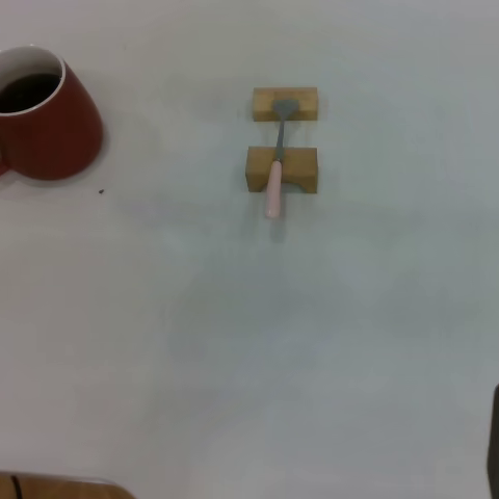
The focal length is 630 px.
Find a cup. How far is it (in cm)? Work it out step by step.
Pixel: (49, 129)
Edge pixels: (51, 52), (51, 180)
Size in the image = 180 - 52 = 128 px
Actual size ≈ 10.8 cm
Depth = focal length · actual size / size in the image = 630 · 10.8 / 128 = 53.2 cm
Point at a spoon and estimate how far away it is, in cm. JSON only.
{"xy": [276, 172], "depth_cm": 53.0}
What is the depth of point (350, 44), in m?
0.655
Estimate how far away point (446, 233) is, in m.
0.544
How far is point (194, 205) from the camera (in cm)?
55.7
